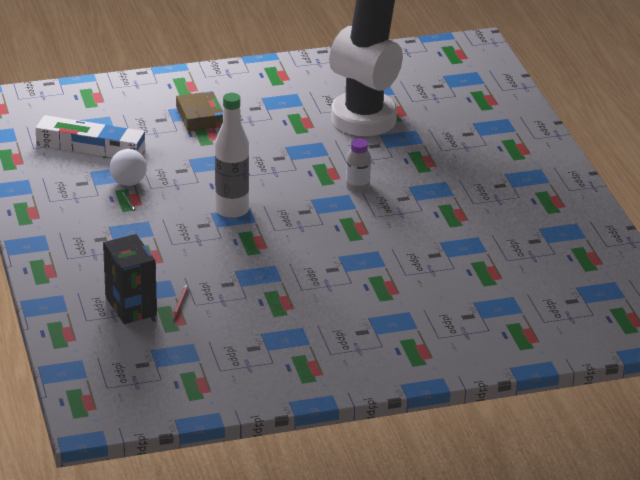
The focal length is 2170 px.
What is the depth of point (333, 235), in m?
3.817
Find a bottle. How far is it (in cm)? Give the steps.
Position in the image: (358, 166)
Opposite edges: (358, 139), (358, 192)
Size in the image = 192 − 139 = 53 px
Physical size ≈ 9.9 cm
Depth = focal length × physical size / size in the image = 2170 × 9.9 / 53 = 405.3 cm
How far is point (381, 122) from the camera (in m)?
4.079
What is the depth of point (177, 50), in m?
5.966
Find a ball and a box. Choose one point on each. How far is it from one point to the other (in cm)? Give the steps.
Ball: at (128, 167), depth ≈ 389.2 cm
Box: at (130, 278), depth ≈ 354.3 cm
Difference across the image ≈ 19.6 cm
Depth difference = 389.2 − 354.3 = 34.9 cm
Total distance = √(difference across the image² + depth difference²) = √(19.6² + 34.9²) = 40.0 cm
